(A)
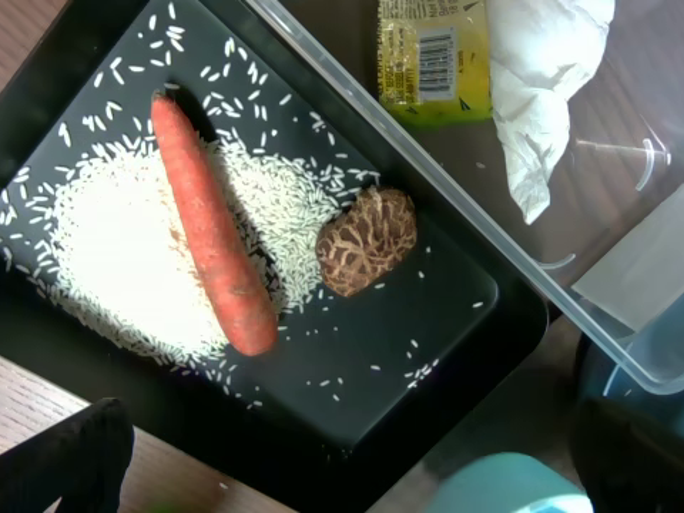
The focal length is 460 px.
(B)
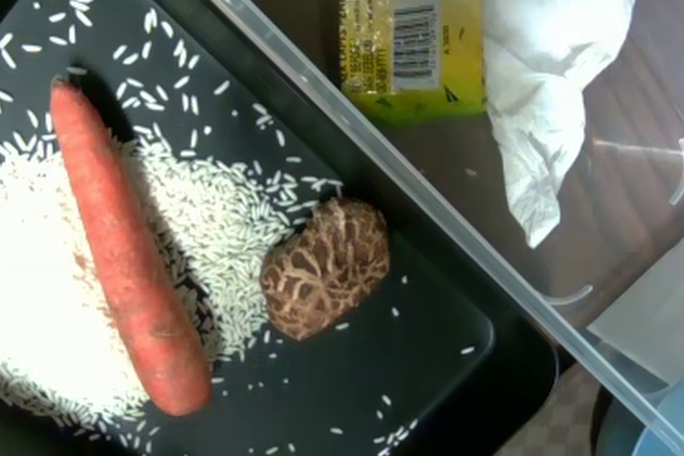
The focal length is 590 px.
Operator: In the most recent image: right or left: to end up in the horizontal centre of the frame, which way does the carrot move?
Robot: right
